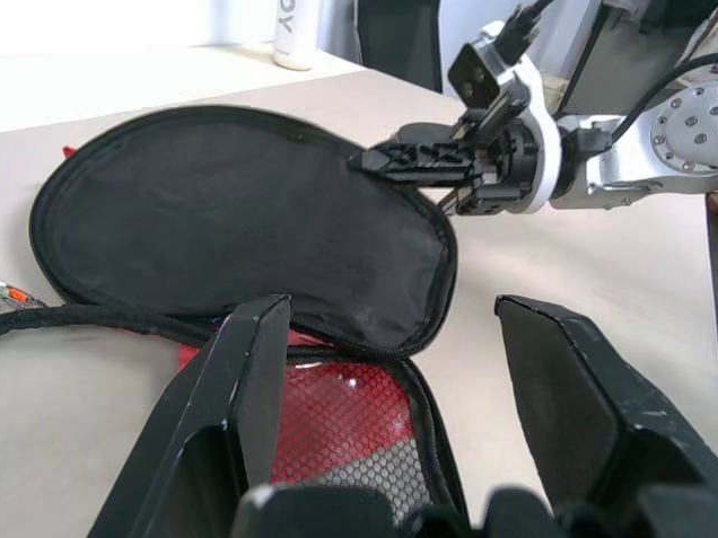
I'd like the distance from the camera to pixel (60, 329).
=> Depth: 23.5 cm.
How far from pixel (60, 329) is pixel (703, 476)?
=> About 27.2 cm apart.
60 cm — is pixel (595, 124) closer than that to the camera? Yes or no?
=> Yes.
